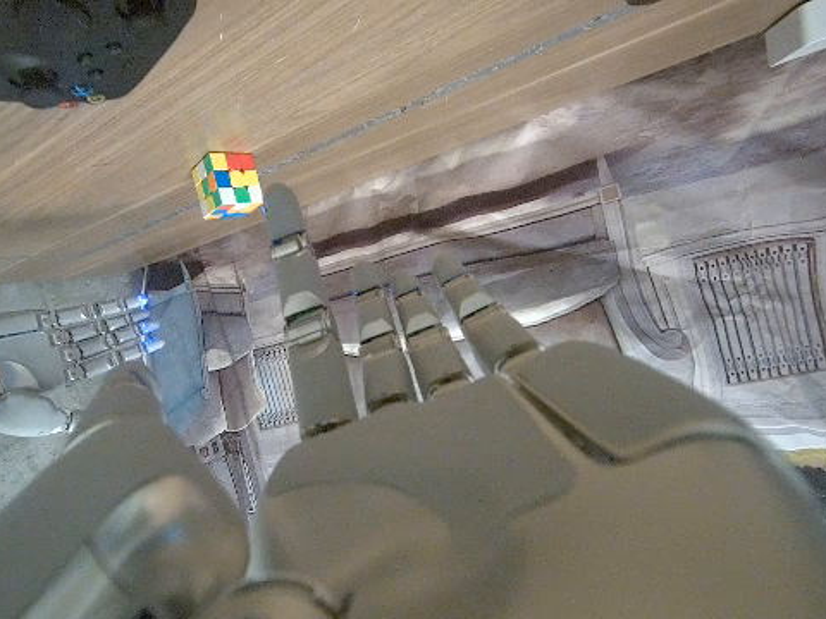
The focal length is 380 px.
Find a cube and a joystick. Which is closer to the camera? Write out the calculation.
Cube: pixel (228, 183), depth ≈ 43.8 cm
Joystick: pixel (9, 42), depth ≈ 15.5 cm
Depths: 15.5 < 43.8
Answer: joystick
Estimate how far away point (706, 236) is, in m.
0.575
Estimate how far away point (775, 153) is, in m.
0.531
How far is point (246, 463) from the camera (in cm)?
101.3
